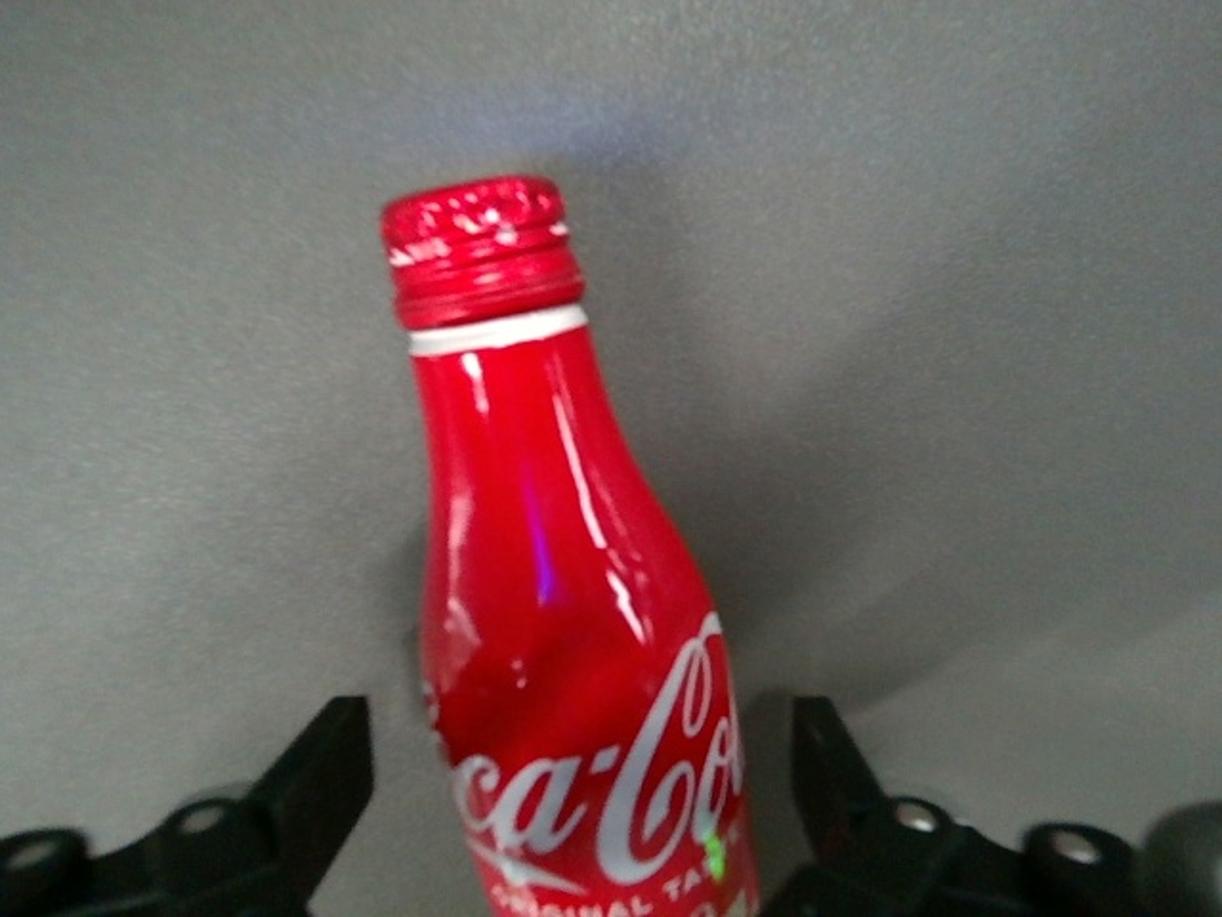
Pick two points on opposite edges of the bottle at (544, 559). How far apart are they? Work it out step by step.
True span: about 4.1 cm
Edge pixels: (426, 580), (679, 537)
Span in pixels = sqrt((679 - 426)^2 + (580 - 537)^2) = 257 px
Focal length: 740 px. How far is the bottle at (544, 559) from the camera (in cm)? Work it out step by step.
Depth = focal length * true span / span in pixels = 740 * 4.1 / 257 = 11.8 cm
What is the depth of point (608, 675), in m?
0.108
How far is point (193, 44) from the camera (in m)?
0.126
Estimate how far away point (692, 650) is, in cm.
11.3
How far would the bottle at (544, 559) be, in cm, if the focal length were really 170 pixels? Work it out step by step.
Depth = focal length * true span / span in pixels = 170 * 4.1 / 257 = 2.7 cm
